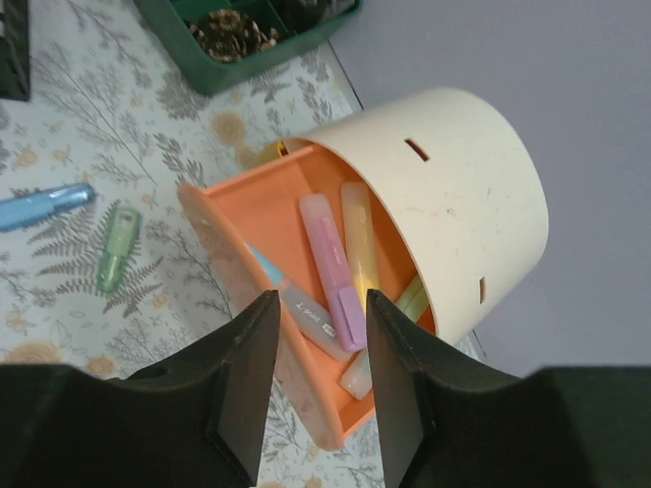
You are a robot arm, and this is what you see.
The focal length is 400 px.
Input: quick one: in the image, would the yellow highlighter located at 356,198 go down or up to get to the pink highlighter located at 342,297?
a: up
b: down
Output: b
Input: Which way — left or right — should the gripper slide to avoid the yellow highlighter located at 356,198?
a: left
b: right
Output: a
Input: In terms of the image's left and right, which way does the yellow highlighter located at 356,198 go to reach the blue-capped highlighter located at 23,210?
a: right
b: left
Output: b
Input: If the robot picked up the pink highlighter located at 342,297, would it need to carry it left or right to reach the blue-capped highlighter located at 23,210?
a: left
b: right
Output: a
Input: Is the pink highlighter located at 342,297 down or up from the blue-capped highlighter located at 23,210, going by the image?
a: down
b: up
Output: a
